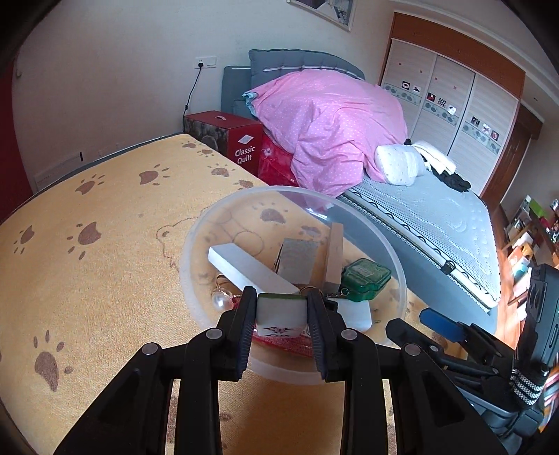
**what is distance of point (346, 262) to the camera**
Roughly 24.8 cm

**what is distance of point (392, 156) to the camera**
Roughly 104.9 cm

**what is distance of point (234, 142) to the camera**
Roughly 110.8 cm

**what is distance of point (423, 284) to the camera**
Roughly 89.5 cm

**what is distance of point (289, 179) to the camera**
Roughly 125.2 cm

